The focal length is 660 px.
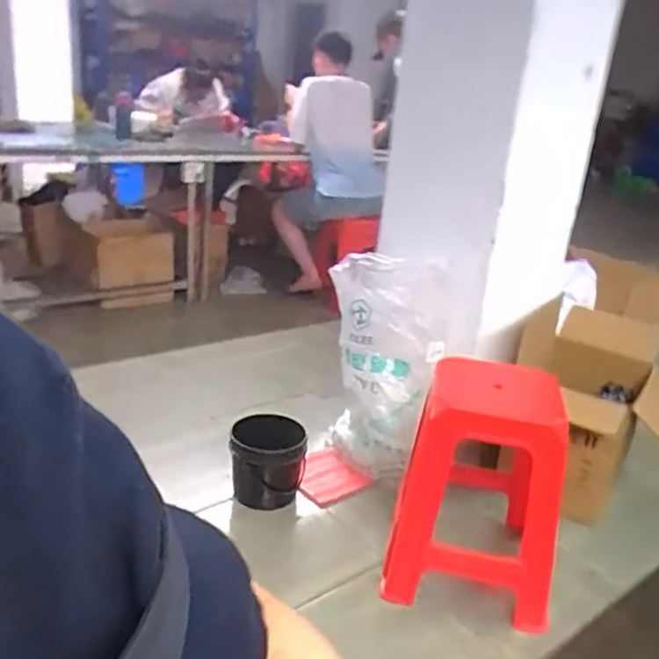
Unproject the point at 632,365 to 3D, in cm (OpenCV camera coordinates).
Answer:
(88.9, 10.4, 193.7)

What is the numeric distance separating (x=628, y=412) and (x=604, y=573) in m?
0.403

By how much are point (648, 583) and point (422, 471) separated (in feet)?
2.071

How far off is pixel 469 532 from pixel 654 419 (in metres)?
0.560

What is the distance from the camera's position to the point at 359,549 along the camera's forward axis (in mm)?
1553

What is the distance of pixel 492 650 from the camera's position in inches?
53.32

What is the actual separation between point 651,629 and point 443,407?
0.646 m

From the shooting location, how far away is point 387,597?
4.773 ft

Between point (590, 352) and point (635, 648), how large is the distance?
2.937 ft

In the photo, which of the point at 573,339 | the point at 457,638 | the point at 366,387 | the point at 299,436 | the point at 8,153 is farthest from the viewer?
the point at 8,153

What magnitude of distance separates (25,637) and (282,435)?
145.2 cm

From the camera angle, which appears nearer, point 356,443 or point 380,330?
point 380,330

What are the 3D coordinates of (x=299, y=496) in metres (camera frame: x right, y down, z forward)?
(-0.080, 0.438, 1.734)

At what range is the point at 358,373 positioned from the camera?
1.823 metres

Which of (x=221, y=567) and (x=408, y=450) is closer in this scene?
(x=221, y=567)

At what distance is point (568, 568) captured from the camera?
5.377 ft

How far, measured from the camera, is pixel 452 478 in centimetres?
173.1

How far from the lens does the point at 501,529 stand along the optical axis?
1656 millimetres

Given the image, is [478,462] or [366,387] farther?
[366,387]

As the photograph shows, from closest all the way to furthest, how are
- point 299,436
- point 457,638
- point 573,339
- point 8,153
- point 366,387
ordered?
point 457,638
point 299,436
point 366,387
point 573,339
point 8,153

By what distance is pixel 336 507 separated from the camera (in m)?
1.680

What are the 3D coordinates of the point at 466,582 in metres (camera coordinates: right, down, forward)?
(0.291, 0.539, 1.403)

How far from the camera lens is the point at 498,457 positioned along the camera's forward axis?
1594 millimetres
